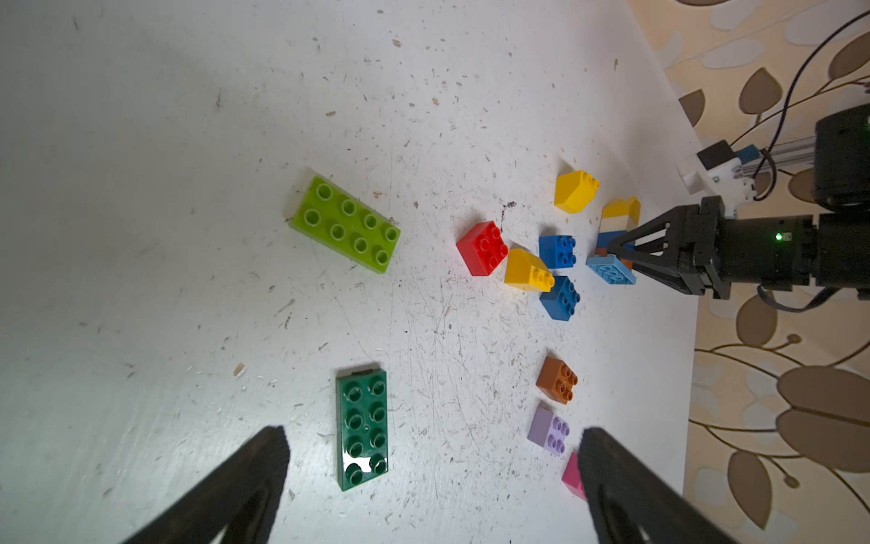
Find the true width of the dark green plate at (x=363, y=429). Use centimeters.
3.3

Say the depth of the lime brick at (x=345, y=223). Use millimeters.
186

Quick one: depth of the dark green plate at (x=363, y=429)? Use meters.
0.192

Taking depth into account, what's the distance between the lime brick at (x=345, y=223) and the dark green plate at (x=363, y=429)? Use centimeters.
12.2

